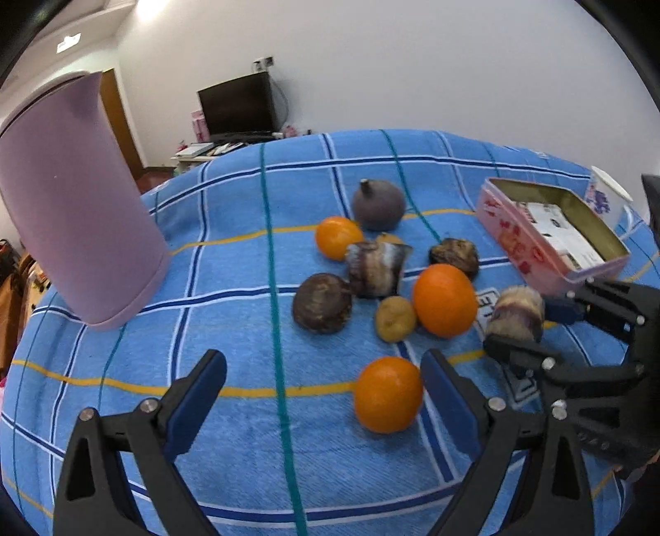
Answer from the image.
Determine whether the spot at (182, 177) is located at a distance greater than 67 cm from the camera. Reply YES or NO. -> NO
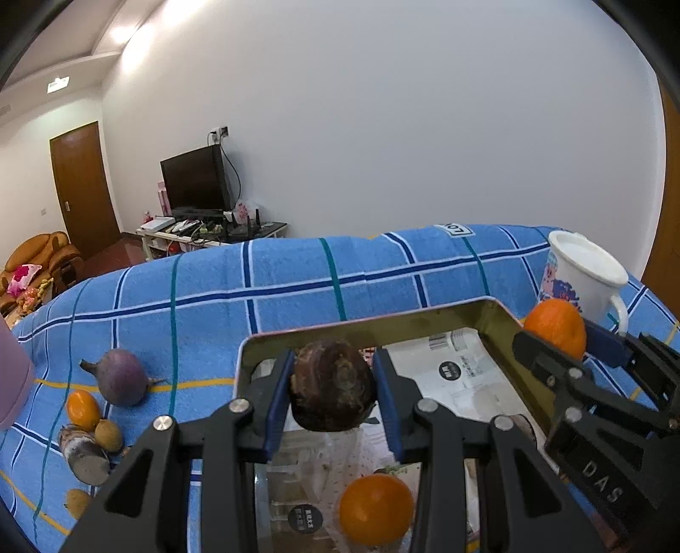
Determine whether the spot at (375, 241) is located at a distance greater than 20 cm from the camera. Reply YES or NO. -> YES
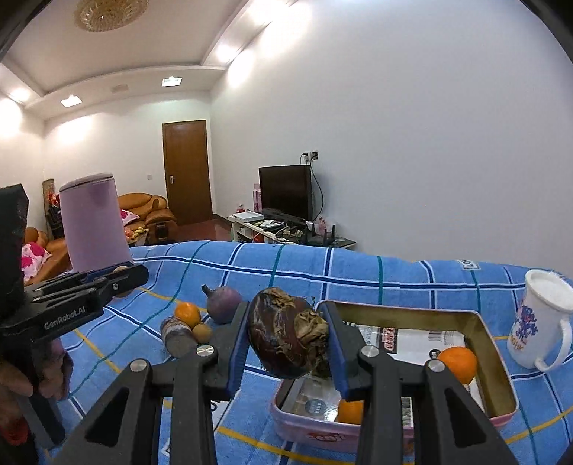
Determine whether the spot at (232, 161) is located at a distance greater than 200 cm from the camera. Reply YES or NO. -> YES
